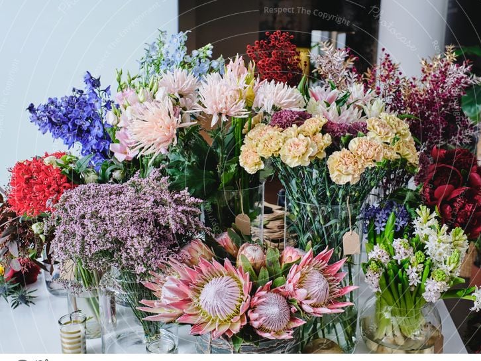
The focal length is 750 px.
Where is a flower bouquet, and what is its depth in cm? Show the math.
Position in the image: (246, 295)
Edge pixels: (143, 301), (354, 287)
Size in pixels = √((354 − 143)² + (301 − 287)²) = 211 px
Real size ≈ 34.3 cm
Depth = focal length × real size / size in pixels = 750 × 34.3 / 211 = 121.9 cm
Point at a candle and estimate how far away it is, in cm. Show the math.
Position in the image: (73, 333)
Edge pixels: (73, 312), (73, 353)
Size in pixels = 353 − 312 = 41 px
Real size ≈ 7.3 cm
Depth = focal length × real size / size in pixels = 750 × 7.3 / 41 = 133.5 cm
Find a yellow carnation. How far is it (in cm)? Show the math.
Position in the image: (344, 167)
Edge pixels: (330, 155), (358, 180)
Size in pixels = √((358 − 330)² + (180 − 155)²) = 38 px
Real size ≈ 6.1 cm
Depth = focal length × real size / size in pixels = 750 × 6.1 / 38 = 120.4 cm
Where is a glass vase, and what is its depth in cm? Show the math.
Position in the image: (247, 347)
Edge pixels: (195, 344), (299, 346)
Size in pixels = √((299 − 195)² + (346 − 344)²) = 104 px
Real size ≈ 17.3 cm
Depth = focal length × real size / size in pixels = 750 × 17.3 / 104 = 124.8 cm
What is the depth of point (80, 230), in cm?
120.5
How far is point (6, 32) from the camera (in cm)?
199.2
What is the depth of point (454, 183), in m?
1.319
